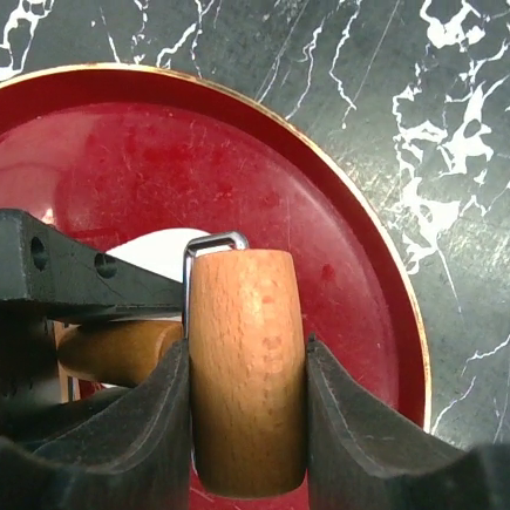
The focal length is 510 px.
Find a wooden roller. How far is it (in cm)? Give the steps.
Pixel: (246, 337)
Edge pixels: (242, 250), (252, 497)
Apparent span = √((252 − 242)² + (497 − 250)²) = 247 px
Actual span ≈ 5.8 cm
Distance from the camera = focal length × actual span ÷ apparent span = 510 × 5.8 ÷ 247 = 12.0 cm
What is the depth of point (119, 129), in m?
0.250
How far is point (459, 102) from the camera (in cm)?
23.1
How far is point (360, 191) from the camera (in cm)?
22.4
